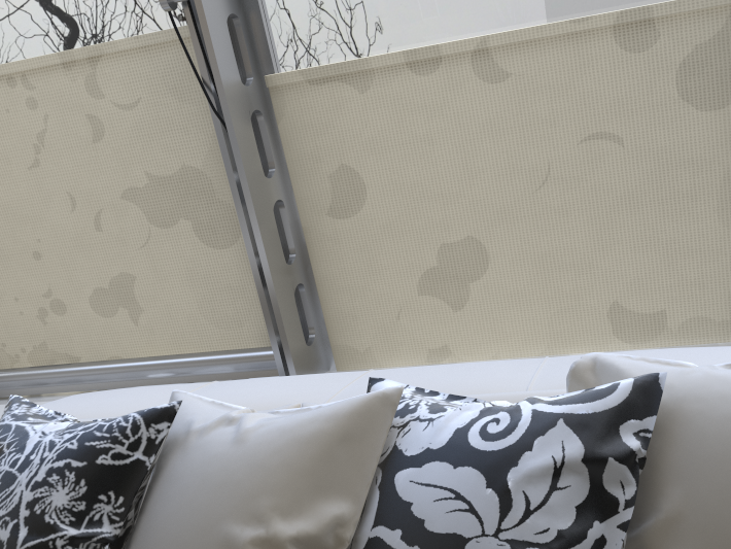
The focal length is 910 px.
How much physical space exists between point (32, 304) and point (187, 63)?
1.17 metres

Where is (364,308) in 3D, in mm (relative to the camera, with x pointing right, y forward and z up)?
(-2, 3103, -116)

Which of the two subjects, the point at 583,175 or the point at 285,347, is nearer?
the point at 583,175

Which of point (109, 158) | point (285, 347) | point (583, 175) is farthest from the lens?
point (109, 158)

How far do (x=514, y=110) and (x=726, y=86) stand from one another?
59cm

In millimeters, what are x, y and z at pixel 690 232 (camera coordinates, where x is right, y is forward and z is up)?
(971, 2726, 126)

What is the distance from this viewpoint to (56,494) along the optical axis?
1621 millimetres

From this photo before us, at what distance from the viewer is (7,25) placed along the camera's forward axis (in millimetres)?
3141

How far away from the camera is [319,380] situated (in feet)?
7.44

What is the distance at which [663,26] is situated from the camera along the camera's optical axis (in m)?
2.54

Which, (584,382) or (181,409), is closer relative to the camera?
(584,382)

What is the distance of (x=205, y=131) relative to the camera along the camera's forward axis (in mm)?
3017

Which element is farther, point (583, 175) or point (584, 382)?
point (583, 175)

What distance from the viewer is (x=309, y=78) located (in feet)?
9.34

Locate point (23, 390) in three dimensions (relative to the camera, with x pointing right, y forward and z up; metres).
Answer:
(-1.32, 3.51, -0.45)

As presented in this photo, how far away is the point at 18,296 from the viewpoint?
347cm

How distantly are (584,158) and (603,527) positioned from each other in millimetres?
1579

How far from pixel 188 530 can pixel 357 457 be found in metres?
0.31

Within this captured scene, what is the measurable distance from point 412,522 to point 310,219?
1.74m

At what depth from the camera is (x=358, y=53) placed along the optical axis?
113 inches

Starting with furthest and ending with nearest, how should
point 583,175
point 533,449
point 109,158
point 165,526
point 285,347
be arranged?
point 109,158
point 285,347
point 583,175
point 165,526
point 533,449

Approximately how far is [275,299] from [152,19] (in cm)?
100

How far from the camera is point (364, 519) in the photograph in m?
1.50
